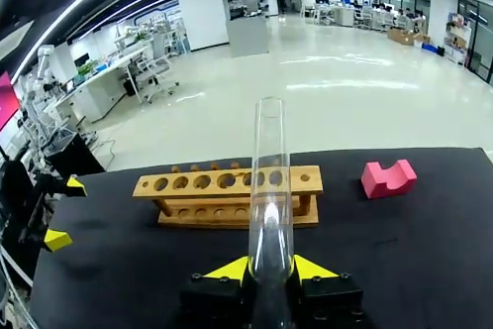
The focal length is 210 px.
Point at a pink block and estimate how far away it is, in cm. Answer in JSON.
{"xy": [396, 179], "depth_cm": 28.7}
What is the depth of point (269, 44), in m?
3.51
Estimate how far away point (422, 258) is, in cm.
22.8
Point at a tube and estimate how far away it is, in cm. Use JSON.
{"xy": [271, 248], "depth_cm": 9.3}
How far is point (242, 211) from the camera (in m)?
0.29
